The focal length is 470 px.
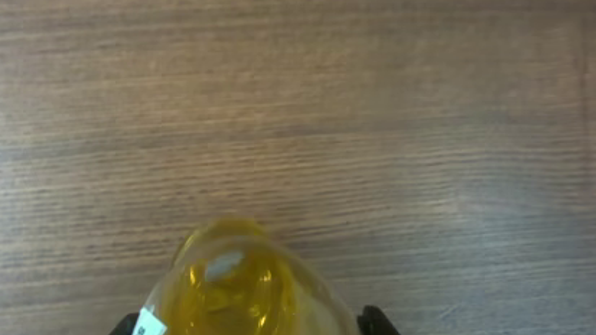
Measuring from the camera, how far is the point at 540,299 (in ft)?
0.832

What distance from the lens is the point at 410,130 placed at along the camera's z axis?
24.5cm

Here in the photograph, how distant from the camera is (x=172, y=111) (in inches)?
8.78

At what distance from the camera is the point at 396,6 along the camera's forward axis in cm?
24.8

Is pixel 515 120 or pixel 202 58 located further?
pixel 515 120

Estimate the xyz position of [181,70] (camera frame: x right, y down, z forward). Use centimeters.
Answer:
(-5.7, -4.8, 22.5)

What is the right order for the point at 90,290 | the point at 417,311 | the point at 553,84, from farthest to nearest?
the point at 553,84, the point at 417,311, the point at 90,290

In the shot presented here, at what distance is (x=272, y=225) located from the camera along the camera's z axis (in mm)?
229

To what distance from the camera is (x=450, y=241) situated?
246 millimetres

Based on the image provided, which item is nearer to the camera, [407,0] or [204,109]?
[204,109]

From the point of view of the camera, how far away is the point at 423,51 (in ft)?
0.816

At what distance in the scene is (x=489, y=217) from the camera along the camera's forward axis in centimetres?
25.1

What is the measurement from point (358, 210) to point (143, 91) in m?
0.121

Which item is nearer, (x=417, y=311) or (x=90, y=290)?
(x=90, y=290)

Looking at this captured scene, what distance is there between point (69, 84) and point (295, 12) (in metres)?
0.116

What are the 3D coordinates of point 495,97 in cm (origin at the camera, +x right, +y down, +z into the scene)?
(10.3, -3.7, 25.5)

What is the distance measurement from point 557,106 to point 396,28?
0.318 ft

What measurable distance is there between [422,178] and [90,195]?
16.4 cm

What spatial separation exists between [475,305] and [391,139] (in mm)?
95

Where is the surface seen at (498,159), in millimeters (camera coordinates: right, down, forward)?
(103, -4, 253)

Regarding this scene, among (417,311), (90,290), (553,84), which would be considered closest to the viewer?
(90,290)

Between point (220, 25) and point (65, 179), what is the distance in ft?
0.346

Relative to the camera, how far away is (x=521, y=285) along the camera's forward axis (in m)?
0.252
